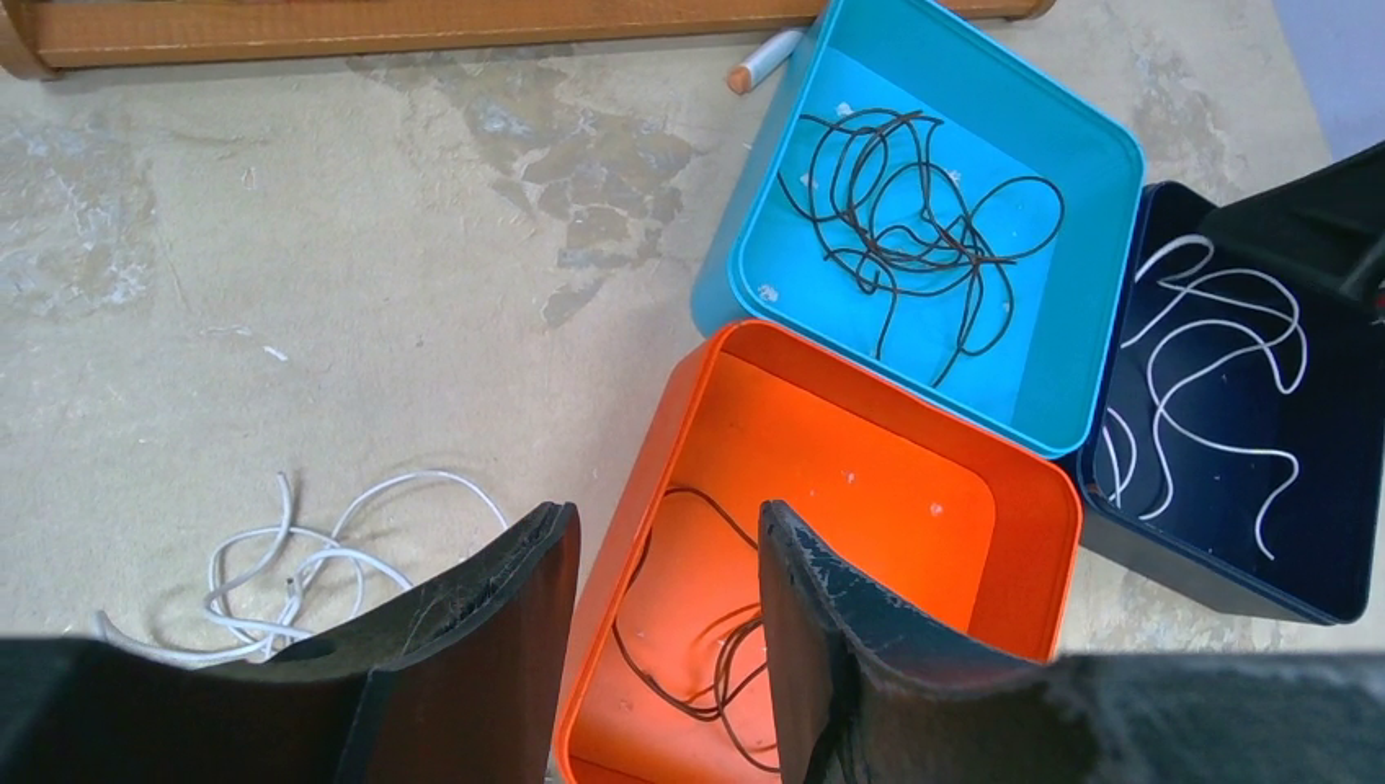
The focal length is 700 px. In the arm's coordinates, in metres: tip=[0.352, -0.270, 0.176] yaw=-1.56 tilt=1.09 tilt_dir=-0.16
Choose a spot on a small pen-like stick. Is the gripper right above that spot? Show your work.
Small pen-like stick: pixel (761, 64)
Where the gripper would land: (570, 540)
Offset right in the picture ≈ 0.083 m
Offset up in the picture ≈ 0.235 m
Picture right, in the arm's axes = (cos(yaw), sin(yaw)) = (cos(-1.56), sin(-1.56)) = (0.011, -1.000)
Picture up, in the arm's axes = (-sin(yaw), cos(yaw)) = (1.000, 0.011)
Move = offset right × picture right + offset up × picture up = 0.083 × (0.011, -1.000) + 0.235 × (1.000, 0.011) = (0.236, -0.080) m
Target = tip + move = (0.352, -0.270) + (0.236, -0.080) = (0.588, -0.350) m
Length of the move = √(0.236² + (-0.080)²) = 0.249 m
Lined up (within 0.02 m)? 0.249 ≥ 0.02, so no
